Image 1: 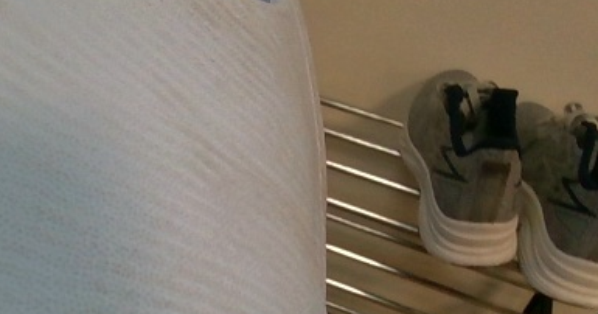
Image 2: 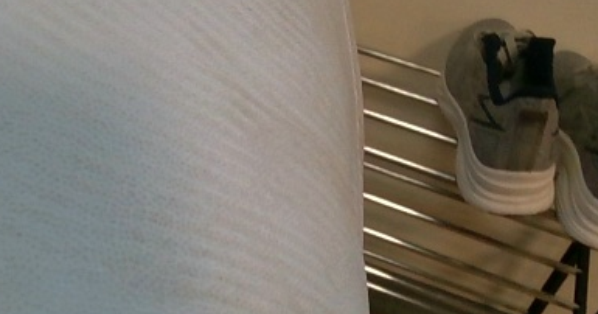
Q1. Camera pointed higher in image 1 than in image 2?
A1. Yes

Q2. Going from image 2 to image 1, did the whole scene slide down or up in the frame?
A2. Down

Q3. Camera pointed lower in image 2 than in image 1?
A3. Yes

